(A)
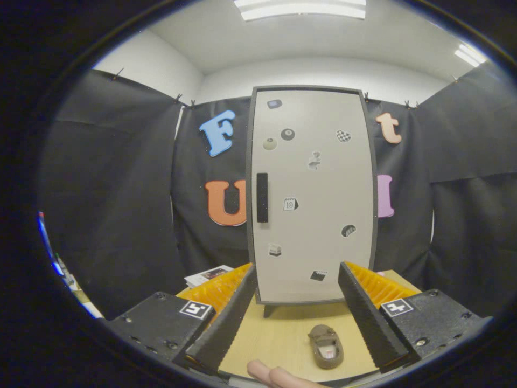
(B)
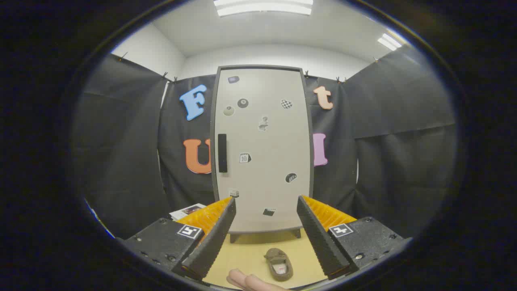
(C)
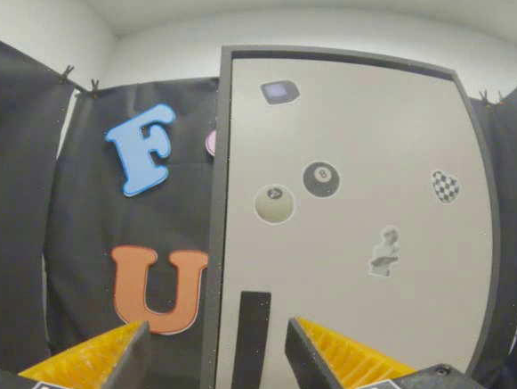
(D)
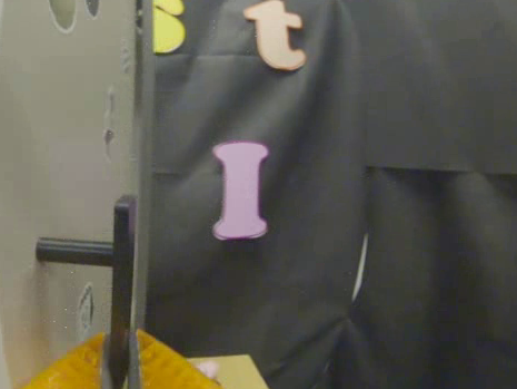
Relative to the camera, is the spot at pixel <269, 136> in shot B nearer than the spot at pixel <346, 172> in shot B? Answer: Yes
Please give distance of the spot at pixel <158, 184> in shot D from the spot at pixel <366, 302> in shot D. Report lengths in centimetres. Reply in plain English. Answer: The segment joining the spot at pixel <158, 184> in shot D and the spot at pixel <366, 302> in shot D has a length of 75.8 centimeters.
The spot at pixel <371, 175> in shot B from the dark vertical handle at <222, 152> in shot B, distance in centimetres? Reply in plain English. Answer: The spot at pixel <371, 175> in shot B and the dark vertical handle at <222, 152> in shot B sit about 107.5 centimeters from each other.
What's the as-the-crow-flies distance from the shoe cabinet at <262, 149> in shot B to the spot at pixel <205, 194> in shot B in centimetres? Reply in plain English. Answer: The distance of the shoe cabinet at <262, 149> in shot B from the spot at pixel <205, 194> in shot B is about 80.0 centimeters.
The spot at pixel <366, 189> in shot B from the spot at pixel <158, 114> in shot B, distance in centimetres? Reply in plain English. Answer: The spot at pixel <158, 114> in shot B lies at a distance from the spot at pixel <366, 189> in shot B of about 196.9 centimeters.
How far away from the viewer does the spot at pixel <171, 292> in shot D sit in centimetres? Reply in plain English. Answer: The depth of the spot at pixel <171, 292> in shot D is 95.4 centimeters.
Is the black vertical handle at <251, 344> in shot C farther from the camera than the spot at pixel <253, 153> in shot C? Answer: No
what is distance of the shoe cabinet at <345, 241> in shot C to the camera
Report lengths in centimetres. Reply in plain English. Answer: The shoe cabinet at <345, 241> in shot C is at a depth of 28.9 centimeters.
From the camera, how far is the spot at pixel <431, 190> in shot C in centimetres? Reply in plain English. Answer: The distance between the lens and the spot at pixel <431, 190> in shot C is 30.3 centimeters.
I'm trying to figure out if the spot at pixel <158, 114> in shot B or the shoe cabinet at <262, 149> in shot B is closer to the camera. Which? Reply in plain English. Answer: Of the spot at pixel <158, 114> in shot B and the shoe cabinet at <262, 149> in shot B, the one in front from the camera's view is the shoe cabinet at <262, 149> in shot B.
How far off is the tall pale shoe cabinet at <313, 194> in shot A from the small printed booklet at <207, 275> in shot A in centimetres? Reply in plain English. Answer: Between the small printed booklet at <207, 275> in shot A and the tall pale shoe cabinet at <313, 194> in shot A, the distance is 61.5 centimeters.
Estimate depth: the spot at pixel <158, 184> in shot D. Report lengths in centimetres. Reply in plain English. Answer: Seen from the camera, the spot at pixel <158, 184> in shot D lies at a depth of 92.0 centimeters.
